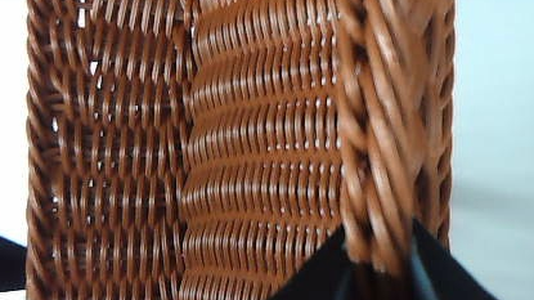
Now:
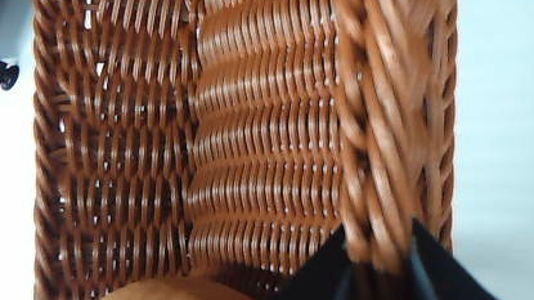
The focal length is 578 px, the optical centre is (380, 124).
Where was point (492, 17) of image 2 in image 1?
out of view
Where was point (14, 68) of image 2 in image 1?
out of view
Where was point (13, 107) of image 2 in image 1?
out of view
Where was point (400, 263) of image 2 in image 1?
on the gripper
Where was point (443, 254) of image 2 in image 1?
on the gripper
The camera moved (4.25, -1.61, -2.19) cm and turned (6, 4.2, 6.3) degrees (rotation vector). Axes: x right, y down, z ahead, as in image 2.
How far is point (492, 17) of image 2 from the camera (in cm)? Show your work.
In image 1: out of view, so can't triangulate
Depth ≈ 33.2 cm
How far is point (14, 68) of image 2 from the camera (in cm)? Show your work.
In image 1: out of view, so can't triangulate
Depth ≈ 59.4 cm
